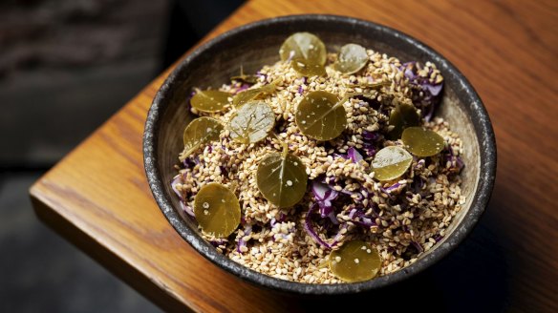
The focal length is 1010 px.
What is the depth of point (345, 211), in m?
0.416
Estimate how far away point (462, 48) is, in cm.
55.6
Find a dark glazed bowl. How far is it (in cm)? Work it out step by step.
Position in the image: (267, 52)
Edge pixels: (149, 110), (493, 147)
Span in pixels = √((493 − 149)² + (147 − 110)²) = 346 px
True span ≈ 15.6 cm
Distance = focal length × true span ÷ span in pixels = 1010 × 15.6 ÷ 346 = 45.5 cm
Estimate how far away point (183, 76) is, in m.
0.460
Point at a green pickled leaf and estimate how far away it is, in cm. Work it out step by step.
Position in the image: (217, 210)
Edge pixels: (206, 184), (226, 236)
Span in pixels = √((226 − 206)² + (236 − 184)²) = 56 px
True span ≈ 2.3 cm
Distance = focal length × true span ÷ span in pixels = 1010 × 2.3 ÷ 56 = 41.5 cm
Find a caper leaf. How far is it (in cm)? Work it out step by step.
Position in the image: (282, 178)
Edge pixels: (272, 154), (291, 205)
Span in pixels = √((291 − 272)² + (205 − 154)²) = 54 px
True span ≈ 2.3 cm
Distance = focal length × true span ÷ span in pixels = 1010 × 2.3 ÷ 54 = 43.0 cm
